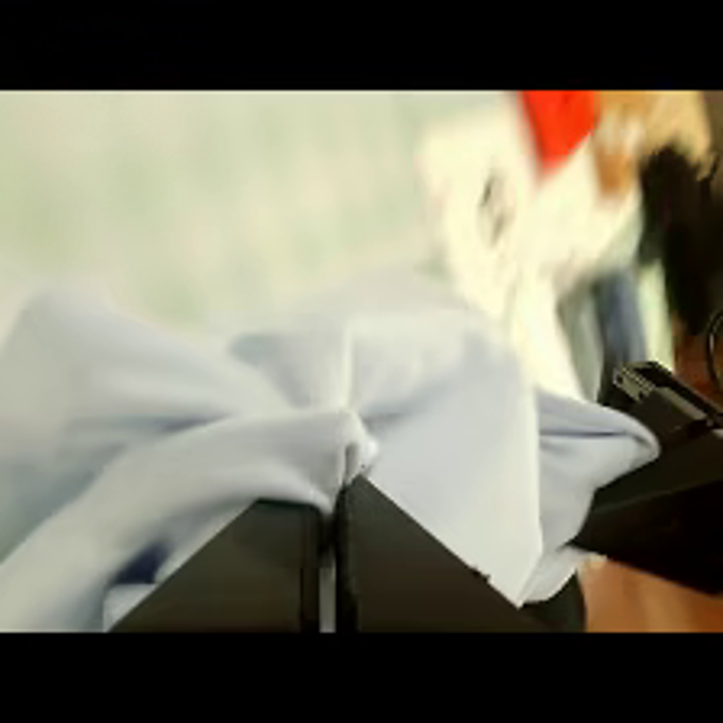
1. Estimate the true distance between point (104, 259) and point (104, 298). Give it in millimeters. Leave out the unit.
23
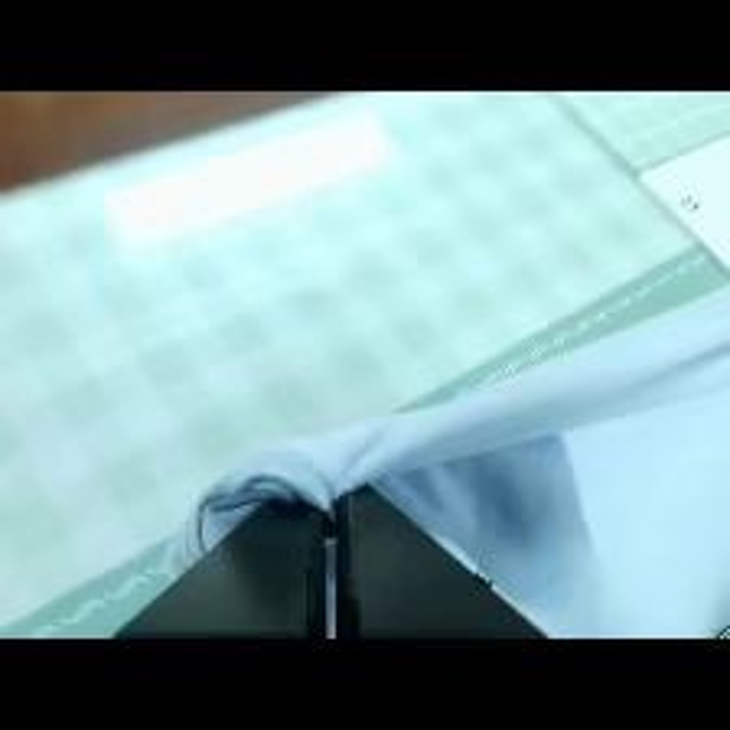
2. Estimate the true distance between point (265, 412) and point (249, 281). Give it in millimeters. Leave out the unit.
136
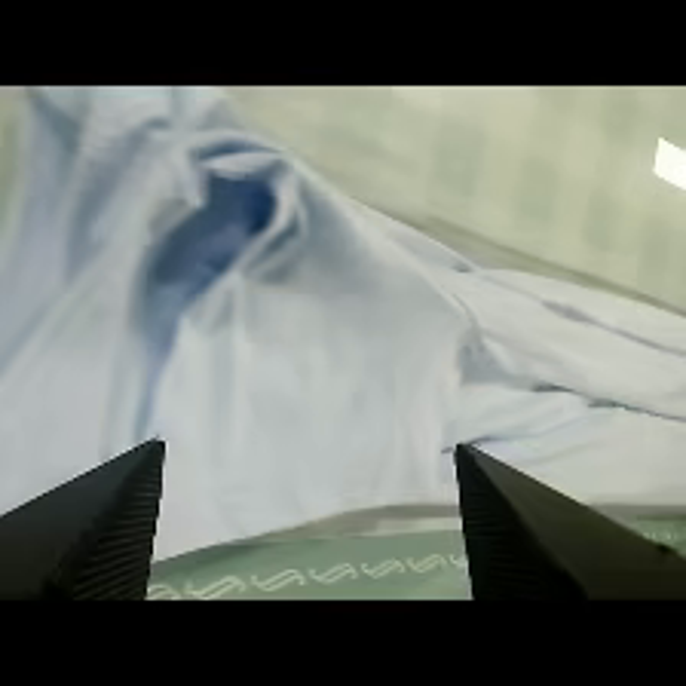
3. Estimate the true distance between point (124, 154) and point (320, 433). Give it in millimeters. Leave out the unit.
153
